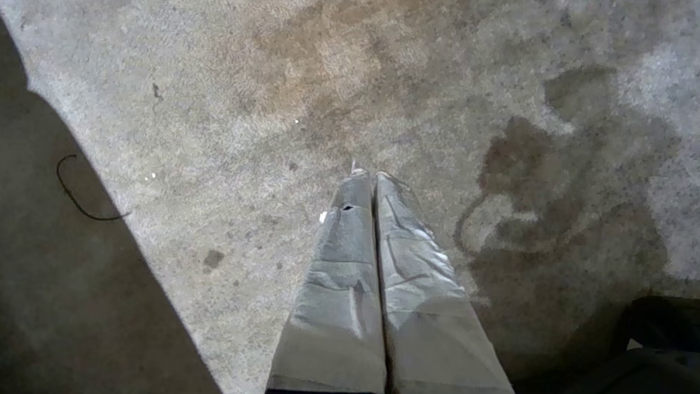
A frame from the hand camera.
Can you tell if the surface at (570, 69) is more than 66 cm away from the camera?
No.
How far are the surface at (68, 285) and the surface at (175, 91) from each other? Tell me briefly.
Best guess: 25.1 cm.
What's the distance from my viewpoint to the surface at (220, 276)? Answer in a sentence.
It's about 51.9 cm away.
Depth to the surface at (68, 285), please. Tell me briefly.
Approximately 51.9 cm.
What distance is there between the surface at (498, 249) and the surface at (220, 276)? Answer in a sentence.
It comes to 30.3 cm.
